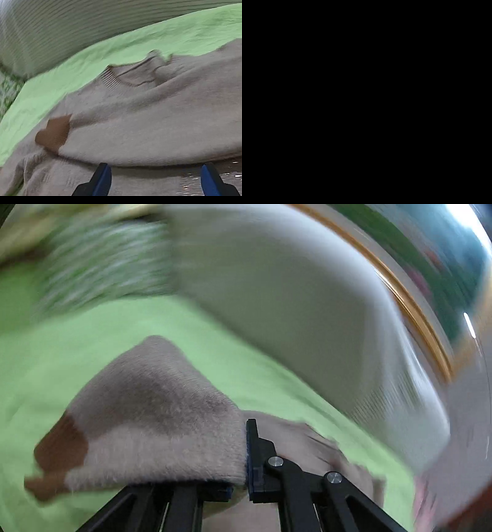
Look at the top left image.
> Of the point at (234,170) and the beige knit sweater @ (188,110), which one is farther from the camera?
beige knit sweater @ (188,110)
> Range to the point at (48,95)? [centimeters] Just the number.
47.7
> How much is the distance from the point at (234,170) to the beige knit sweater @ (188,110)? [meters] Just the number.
0.093
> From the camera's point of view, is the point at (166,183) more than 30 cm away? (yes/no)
no
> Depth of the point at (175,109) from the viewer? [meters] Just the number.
0.220
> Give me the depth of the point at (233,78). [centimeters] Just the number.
19.1
